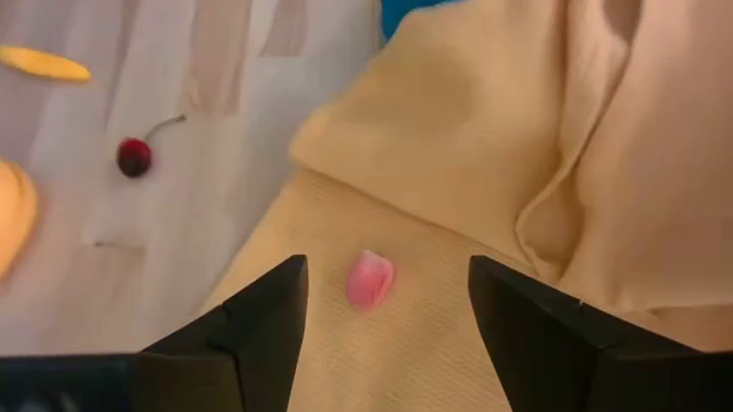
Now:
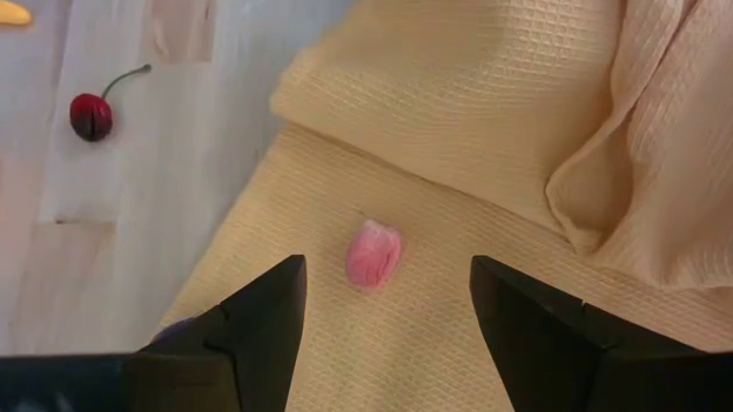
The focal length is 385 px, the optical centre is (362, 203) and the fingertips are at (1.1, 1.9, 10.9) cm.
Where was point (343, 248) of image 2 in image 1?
[344, 274]
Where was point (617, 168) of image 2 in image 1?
[570, 212]
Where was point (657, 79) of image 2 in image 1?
[594, 140]
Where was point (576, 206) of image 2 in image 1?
[540, 240]
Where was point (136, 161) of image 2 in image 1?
[169, 195]
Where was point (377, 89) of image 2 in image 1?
[377, 143]
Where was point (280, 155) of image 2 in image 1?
[292, 194]
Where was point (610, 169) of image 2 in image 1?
[565, 212]
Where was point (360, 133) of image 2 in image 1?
[361, 177]
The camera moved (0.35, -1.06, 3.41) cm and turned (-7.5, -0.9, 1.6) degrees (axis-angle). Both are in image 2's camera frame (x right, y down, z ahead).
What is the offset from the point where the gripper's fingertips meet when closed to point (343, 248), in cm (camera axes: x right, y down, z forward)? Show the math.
Match in image 1: (344, 274)
Lens distortion: small
With the camera's turn undone = (344, 274) rotated by (7.5, 0.9, -1.6) degrees = (352, 223)
Shift in y = 223 - 248 = -25 px
Pixels from centre = 223 - 203 = 20 px
Depth = (focal length · move down - pixels from centre · move ahead) / shift = (385 · (-1.06) - 20 · 3.41) / (-25) = (-408.1 - 68.2) / (-25) = -476.3 / (-25) = 19.1 cm
Right of the camera = (x - centre x) · depth / focal length = (343 - 362) · 19.1 / 385 = -0.9 cm
Down from the camera = (y - centre y) · depth / focal length = (248 - 203) · 19.1 / 385 = 2.2 cm
Offset = (right, down, depth) - fingertips = (-0.9, 2.2, 19.1) - (1.1, 1.9, 10.9) = (-2.0, 0.3, 8.2) cm
Between the fingers? no
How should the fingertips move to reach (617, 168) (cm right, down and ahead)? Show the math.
Match in image 1: (570, 212)
Lens distortion: small
With the camera's turn undone = (570, 212) rotated by (7.5, 0.9, -1.6) degrees = (579, 155)
Shift in x = 579 - 617 = -38 px
Pixels from centre = 579 - 362 = 217 px
Depth = (focal length · move right - pixels from centre · move ahead) / shift = (385 · 0.35 - 217 · 3.41) / (-38) = (134.75 - 739.97) / (-38) = -605.22 / (-38) = 15.9 cm
Right of the camera = (x - centre x) · depth / focal length = (617 - 362) · 15.9 / 385 = 10.5 cm
Down from the camera = (y - centre y) · depth / focal length = (168 - 203) · 15.9 / 385 = -1.4 cm
Offset = (right, down, depth) - fingertips = (10.5, -1.4, 15.9) - (1.1, 1.9, 10.9) = (9.4, -3.3, 5.0) cm
Between the fingers? no
